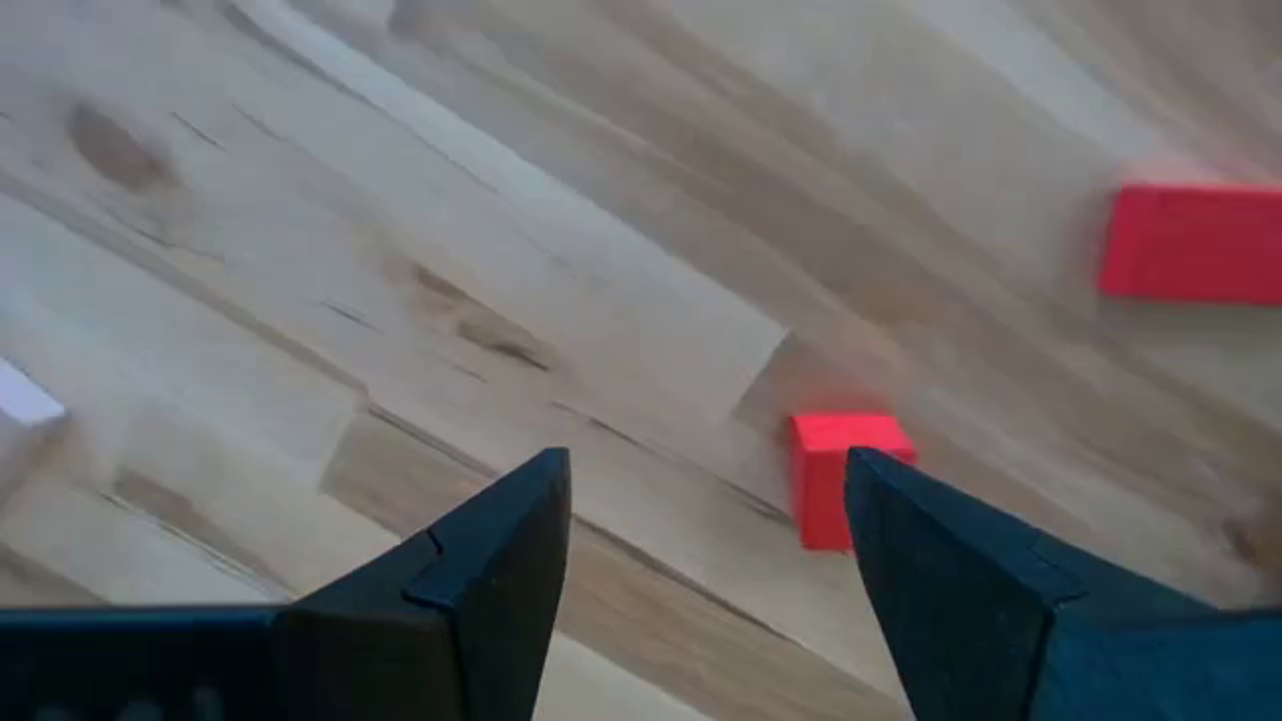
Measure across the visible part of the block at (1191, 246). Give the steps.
Physical size ≈ 3.1 cm
Edge pixels: (1190, 302), (1193, 188)
Size in the image = √((1193 − 1190)² + (302 − 188)²) = 114 px
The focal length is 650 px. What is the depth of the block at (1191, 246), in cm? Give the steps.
Distance from the camera = focal length × physical size / size in the image = 650 × 3.1 / 114 = 17.7 cm
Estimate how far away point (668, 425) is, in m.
0.209
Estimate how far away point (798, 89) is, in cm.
18.0
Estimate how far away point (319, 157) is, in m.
0.196
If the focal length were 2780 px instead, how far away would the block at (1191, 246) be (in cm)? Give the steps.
Distance from the camera = focal length × physical size / size in the image = 2780 × 3.1 / 114 = 75.6 cm
